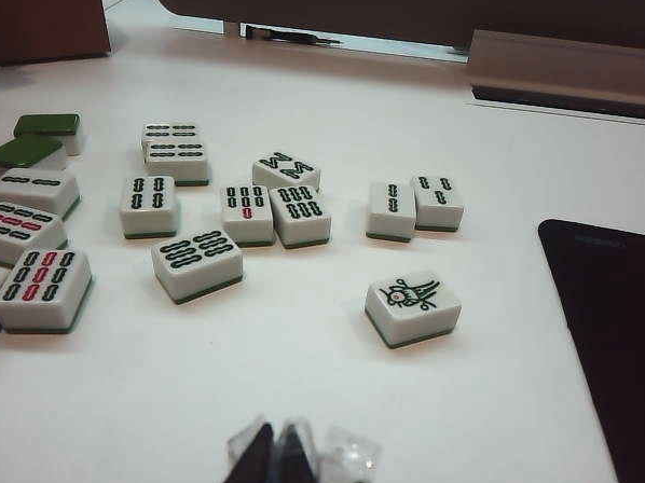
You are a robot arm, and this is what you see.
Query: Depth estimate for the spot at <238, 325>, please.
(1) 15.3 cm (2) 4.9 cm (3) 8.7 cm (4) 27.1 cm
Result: (4) 27.1 cm
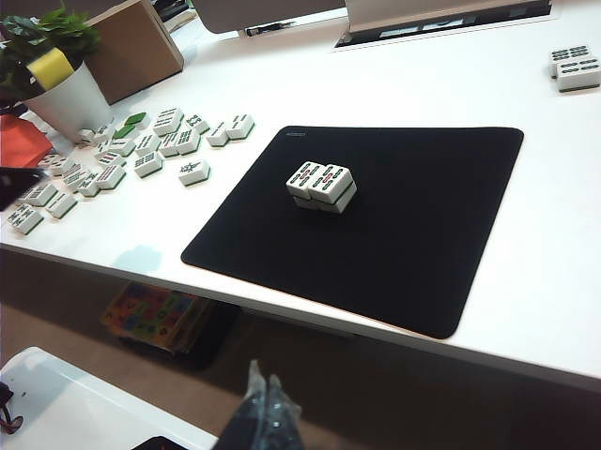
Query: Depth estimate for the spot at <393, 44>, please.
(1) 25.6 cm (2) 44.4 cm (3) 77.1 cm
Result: (3) 77.1 cm
